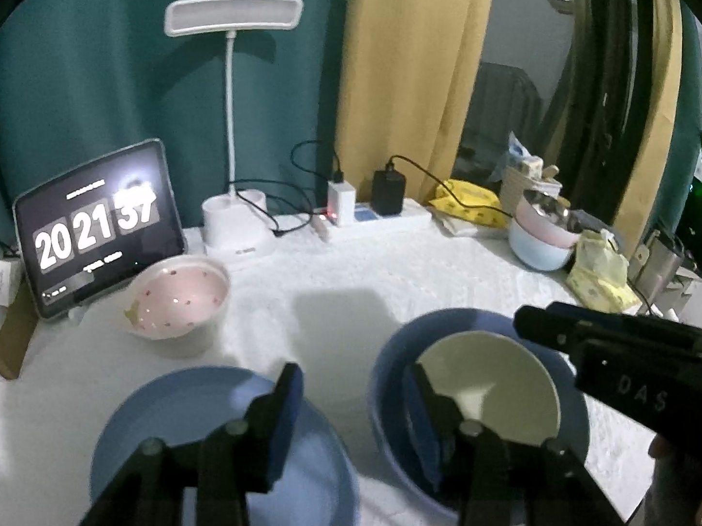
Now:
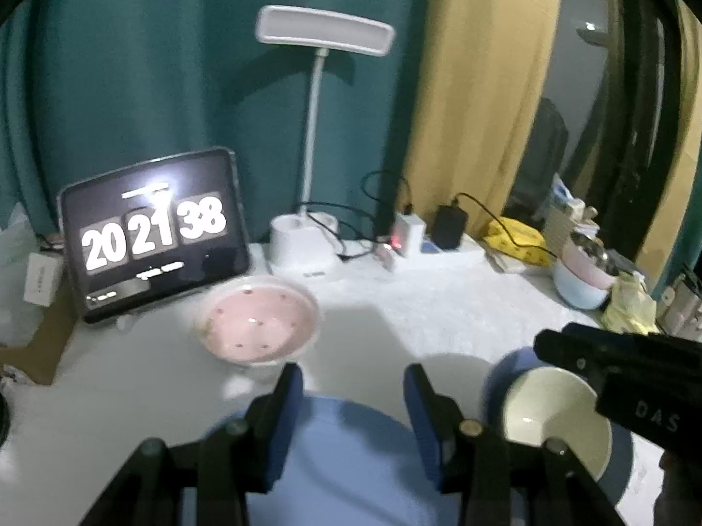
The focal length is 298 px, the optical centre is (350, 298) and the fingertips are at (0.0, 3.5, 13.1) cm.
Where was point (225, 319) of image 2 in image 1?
[152, 301]
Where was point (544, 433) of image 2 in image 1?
[483, 396]
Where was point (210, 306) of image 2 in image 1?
[137, 289]
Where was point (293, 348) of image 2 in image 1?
[215, 323]
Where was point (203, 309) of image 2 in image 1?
[132, 293]
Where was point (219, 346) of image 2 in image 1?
[149, 327]
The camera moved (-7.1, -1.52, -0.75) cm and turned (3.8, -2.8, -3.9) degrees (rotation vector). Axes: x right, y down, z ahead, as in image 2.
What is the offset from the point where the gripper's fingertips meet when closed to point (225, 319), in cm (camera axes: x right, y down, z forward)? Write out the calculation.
Same point in image 1: (152, 301)
Lens distortion: too large to triangulate
Estimated depth ≈ 28.9 cm
Right of the camera ≈ -13.0 cm
Down from the camera ≈ 2.2 cm
From the fingertips = (right, down, depth) - fingertips = (-13.0, 2.2, 28.9) - (0.0, 3.5, 13.1) = (-13.0, -1.3, 15.8) cm
Between the fingers? no
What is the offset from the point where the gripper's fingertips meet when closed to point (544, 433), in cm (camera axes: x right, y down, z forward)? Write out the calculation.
Same point in image 1: (483, 396)
Lens distortion: too large to triangulate
Estimated depth ≈ 23.4 cm
Right of the camera ≈ 19.9 cm
Down from the camera ≈ 13.8 cm
From the fingertips = (right, down, depth) - fingertips = (19.9, 13.8, 23.4) - (0.0, 3.5, 13.1) = (19.9, 10.3, 10.3) cm
Between the fingers? no
